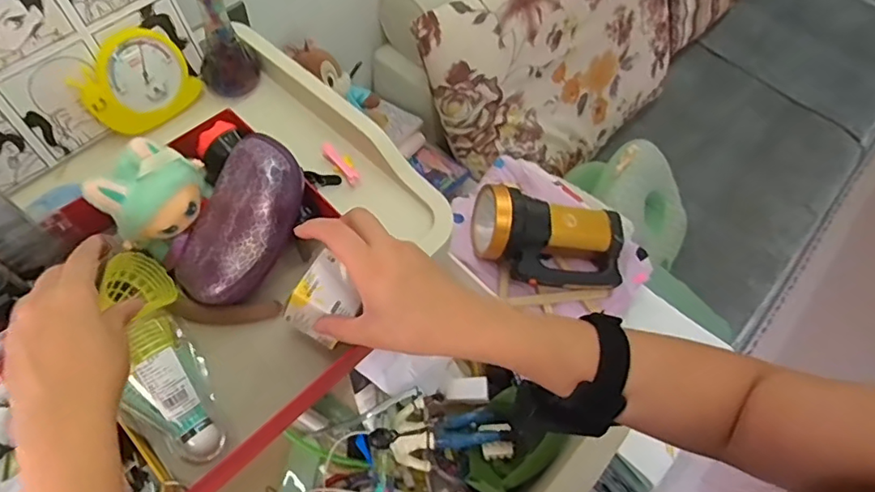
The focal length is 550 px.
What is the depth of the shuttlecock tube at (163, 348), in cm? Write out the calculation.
Endpoints: (126, 251), (187, 461)
Real span ≈ 17.6 cm
Span in pixels = √((187 - 126)² + (461 - 251)²) = 219 px
Depth = focal length × real span / span in pixels = 550 × 17.6 / 219 = 44.2 cm
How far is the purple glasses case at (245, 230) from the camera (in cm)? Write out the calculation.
Endpoints: (289, 151), (195, 301)
Real span ≈ 15.2 cm
Span in pixels = √((289 - 195)² + (301 - 151)²) = 177 px
Depth = focal length × real span / span in pixels = 550 × 15.2 / 177 = 47.2 cm
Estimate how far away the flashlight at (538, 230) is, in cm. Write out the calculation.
Endpoints: (470, 220), (619, 257)
Real span ≈ 20.2 cm
Span in pixels = √((619 - 470)² + (257 - 220)²) = 154 px
Depth = focal length × real span / span in pixels = 550 × 20.2 / 154 = 72.1 cm
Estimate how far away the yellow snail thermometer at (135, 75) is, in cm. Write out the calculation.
Endpoints: (89, 113), (181, 50)
Real span ≈ 11.9 cm
Span in pixels = √((181 - 89)² + (113 - 50)²) = 112 px
Depth = focal length × real span / span in pixels = 550 × 11.9 / 112 = 58.4 cm
